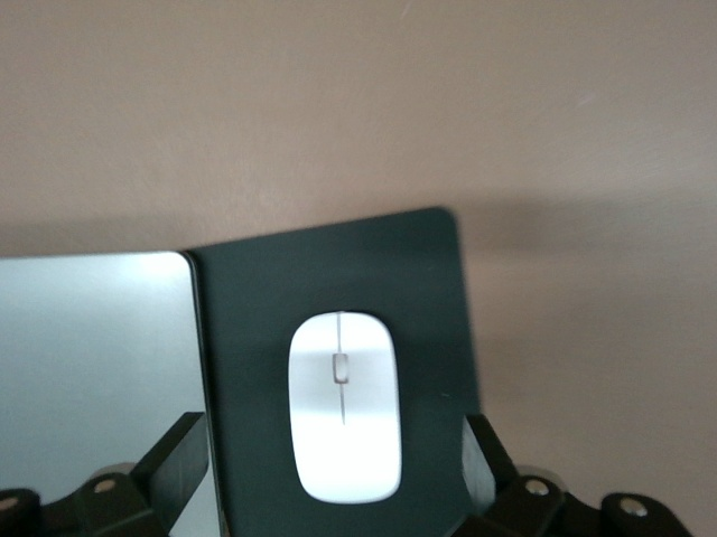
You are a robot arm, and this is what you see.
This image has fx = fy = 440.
Prompt: How far is point (612, 305) from where the picture was taken? I need it in inches.
Response: About 9.4 inches.

Prompt: How far is point (19, 330) from where the picture was taken? I need it in inches.
Response: About 9.2 inches.

Prompt: How far is point (561, 218) from where the picture was taken? I need it in inches.
Response: About 9.2 inches.

Prompt: How far is point (565, 106) from where the picture was taken? I need it in inches.
Response: About 8.8 inches.

Prompt: How far is point (493, 479) from where the picture was taken? I need it in inches.
Response: About 4.5 inches.

Prompt: How far is point (448, 84) from where the picture was taken? I need it in inches.
Response: About 8.8 inches.

Prompt: Is point (690, 219) less than 4 inches away from where the picture was taken? (Y/N)
Response: N.

